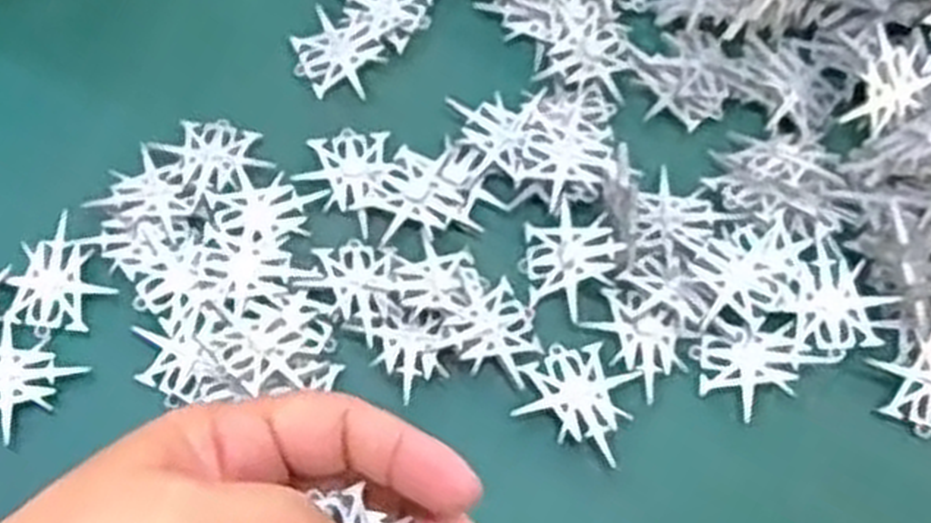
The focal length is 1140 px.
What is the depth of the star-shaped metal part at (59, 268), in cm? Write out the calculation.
Endpoints: (91, 240), (29, 330)
Real size: about 3.5 cm
Size in the image = sqrt((91 - 29)^2 + (330 - 240)^2) = 109 px
Distance = focal length * real size / size in the image = 1140 * 3.5 / 109 = 36.6 cm
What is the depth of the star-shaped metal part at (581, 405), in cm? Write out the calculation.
Endpoints: (528, 367), (628, 419)
Real size: about 3.4 cm
Size in the image = sqrt((628 - 528)^2 + (419 - 367)^2) = 113 px
Distance = focal length * real size / size in the image = 1140 * 3.4 / 113 = 34.3 cm
